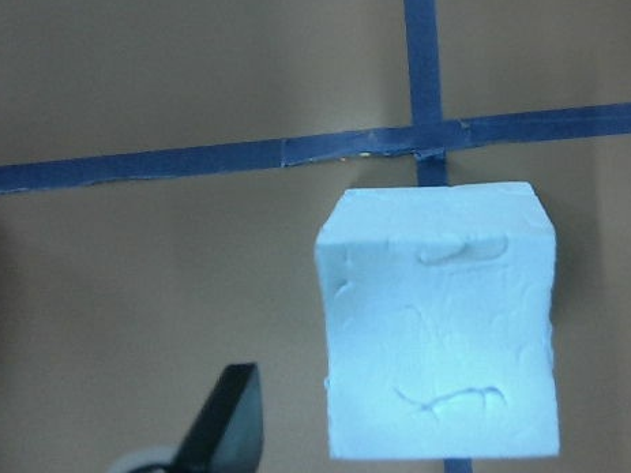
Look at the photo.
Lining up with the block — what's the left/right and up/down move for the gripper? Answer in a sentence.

The in-plane displacement between the gripper axis and the block amounts to 0.1 inches left and 1.0 inches up.

